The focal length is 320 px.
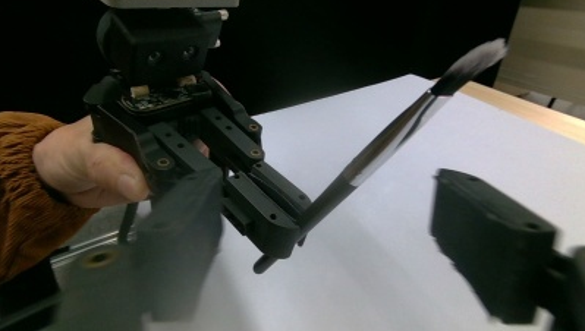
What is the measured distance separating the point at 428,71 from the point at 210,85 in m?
1.071

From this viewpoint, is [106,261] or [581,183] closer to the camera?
[106,261]

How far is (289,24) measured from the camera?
795 mm

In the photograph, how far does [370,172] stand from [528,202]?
28.5 centimetres

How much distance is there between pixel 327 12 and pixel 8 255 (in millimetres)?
814

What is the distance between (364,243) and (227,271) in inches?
4.75

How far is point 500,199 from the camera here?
7.4 cm

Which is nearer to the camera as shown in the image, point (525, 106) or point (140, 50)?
point (140, 50)

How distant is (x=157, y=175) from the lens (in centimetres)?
14.0

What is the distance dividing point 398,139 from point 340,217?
233 mm

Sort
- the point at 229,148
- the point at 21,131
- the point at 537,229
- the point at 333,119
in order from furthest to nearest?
the point at 333,119 > the point at 21,131 > the point at 229,148 > the point at 537,229

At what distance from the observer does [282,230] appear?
13.0cm

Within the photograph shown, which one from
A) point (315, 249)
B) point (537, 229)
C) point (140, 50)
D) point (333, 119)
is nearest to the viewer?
point (537, 229)

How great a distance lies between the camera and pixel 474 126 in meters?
0.417

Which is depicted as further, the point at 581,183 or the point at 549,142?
the point at 549,142

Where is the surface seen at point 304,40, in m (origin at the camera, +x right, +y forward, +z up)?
(0.031, 0.833, 0.327)

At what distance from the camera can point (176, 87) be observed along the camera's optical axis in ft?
0.588

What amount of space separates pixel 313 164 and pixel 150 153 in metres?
0.261

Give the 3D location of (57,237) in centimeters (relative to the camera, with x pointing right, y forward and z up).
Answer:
(-16.5, 22.5, -5.1)

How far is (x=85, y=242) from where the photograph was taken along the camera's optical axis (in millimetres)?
1315

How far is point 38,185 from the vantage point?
202mm

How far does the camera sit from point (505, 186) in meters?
0.317

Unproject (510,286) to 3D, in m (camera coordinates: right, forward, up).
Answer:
(0.046, 0.065, -0.025)
